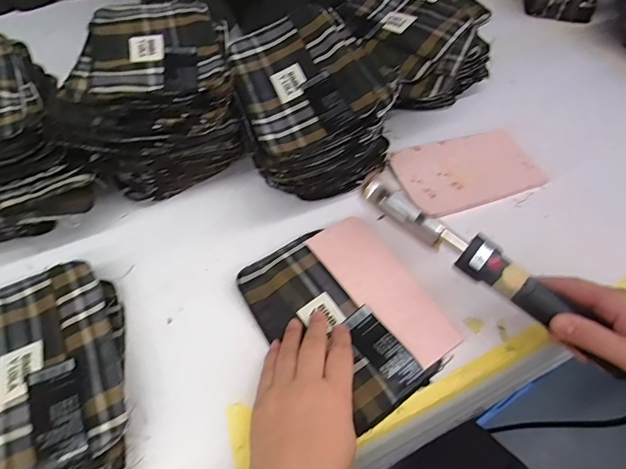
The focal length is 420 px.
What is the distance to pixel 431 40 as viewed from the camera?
53.0 cm

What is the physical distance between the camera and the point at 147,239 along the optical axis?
1.578 ft

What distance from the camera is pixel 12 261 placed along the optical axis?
46.2 cm

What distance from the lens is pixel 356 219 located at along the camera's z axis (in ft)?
1.55

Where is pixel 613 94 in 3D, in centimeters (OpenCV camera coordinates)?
(49.2, -23.0, 67.1)

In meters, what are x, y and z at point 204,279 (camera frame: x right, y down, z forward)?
(-0.113, 0.047, 0.446)

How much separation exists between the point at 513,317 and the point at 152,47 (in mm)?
470

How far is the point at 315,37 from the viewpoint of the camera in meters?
0.48

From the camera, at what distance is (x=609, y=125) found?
68.9 centimetres

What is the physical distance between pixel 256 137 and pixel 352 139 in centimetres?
10.1

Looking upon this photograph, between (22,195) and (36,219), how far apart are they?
26 millimetres

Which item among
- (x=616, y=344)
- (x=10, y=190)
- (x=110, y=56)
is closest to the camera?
(x=616, y=344)

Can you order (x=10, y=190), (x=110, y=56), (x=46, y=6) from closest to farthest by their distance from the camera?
(x=10, y=190)
(x=110, y=56)
(x=46, y=6)

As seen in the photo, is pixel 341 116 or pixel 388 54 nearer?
pixel 341 116

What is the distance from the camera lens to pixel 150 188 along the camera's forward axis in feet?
1.62

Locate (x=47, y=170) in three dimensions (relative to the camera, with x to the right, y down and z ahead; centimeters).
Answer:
(-25.6, -6.2, 41.0)

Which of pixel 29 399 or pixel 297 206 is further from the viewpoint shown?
pixel 297 206

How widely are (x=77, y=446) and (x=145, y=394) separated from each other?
0.209 feet

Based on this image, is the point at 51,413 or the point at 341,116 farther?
the point at 341,116

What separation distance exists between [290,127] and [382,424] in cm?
29.6

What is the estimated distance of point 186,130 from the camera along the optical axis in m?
0.41

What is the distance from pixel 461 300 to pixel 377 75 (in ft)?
0.82

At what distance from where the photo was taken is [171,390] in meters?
0.38
